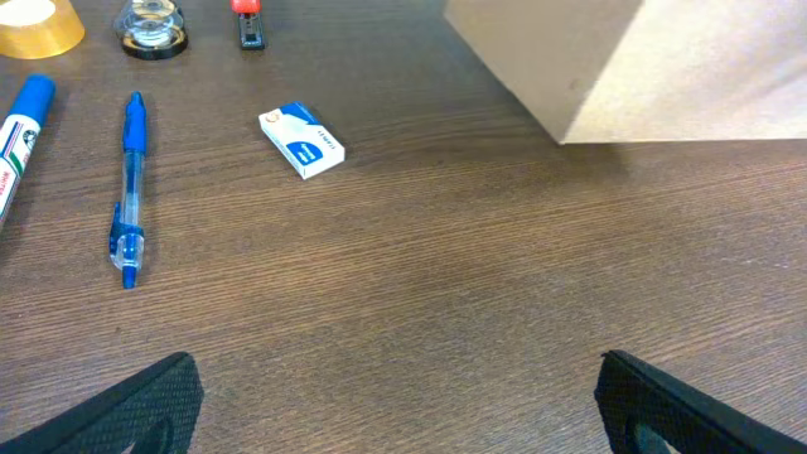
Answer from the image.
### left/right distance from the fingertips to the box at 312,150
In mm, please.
Left: 56 mm

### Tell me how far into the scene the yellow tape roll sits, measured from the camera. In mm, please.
275 mm

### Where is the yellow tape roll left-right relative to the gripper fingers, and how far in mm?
Left: 246 mm

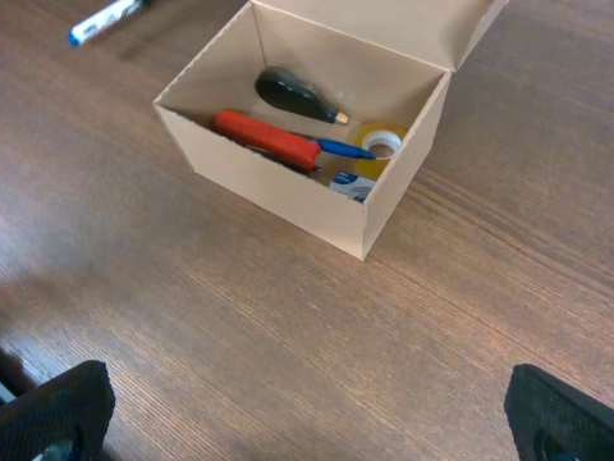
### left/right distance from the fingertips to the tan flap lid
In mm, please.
Right: 99 mm

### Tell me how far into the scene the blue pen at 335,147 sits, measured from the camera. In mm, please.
381 mm

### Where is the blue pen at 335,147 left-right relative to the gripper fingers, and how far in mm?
Right: 21 mm

